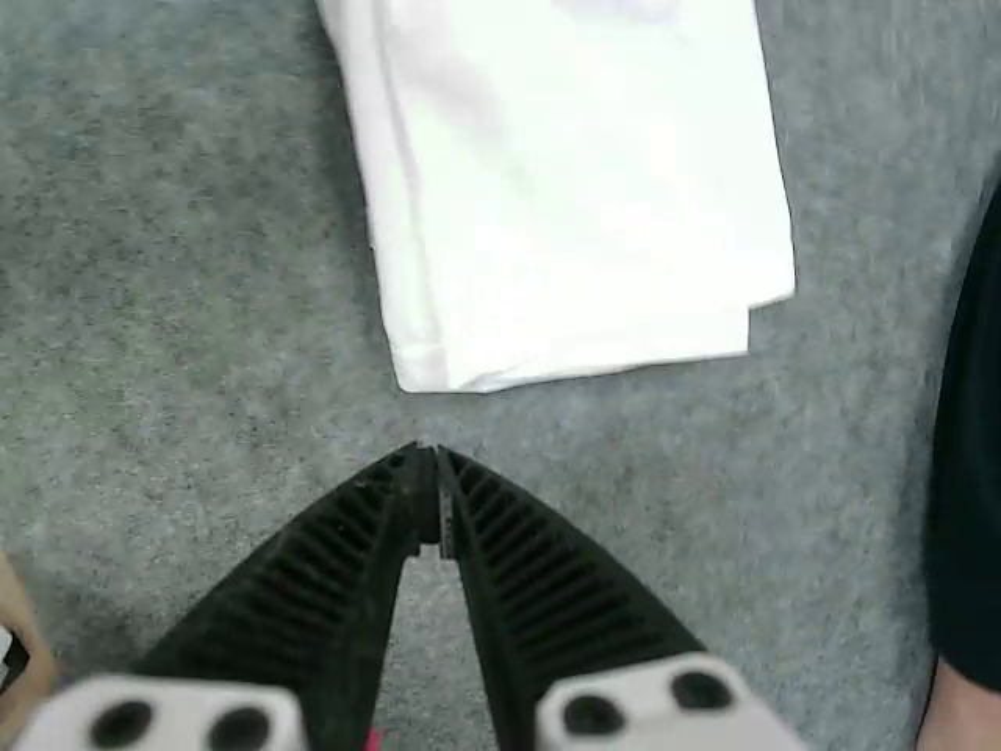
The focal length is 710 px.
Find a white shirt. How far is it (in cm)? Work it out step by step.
Location: (563, 188)
Opposite edges: (366, 201), (775, 141)
Apparent span = √((775 - 366)² + (201 - 141)²) = 413 px
Physical span ≈ 15.7 cm
Distance from the camera = focal length · physical span / apparent span = 710 · 15.7 / 413 = 27.0 cm
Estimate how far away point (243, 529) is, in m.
0.268
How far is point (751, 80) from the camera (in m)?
0.264
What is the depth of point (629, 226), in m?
0.265
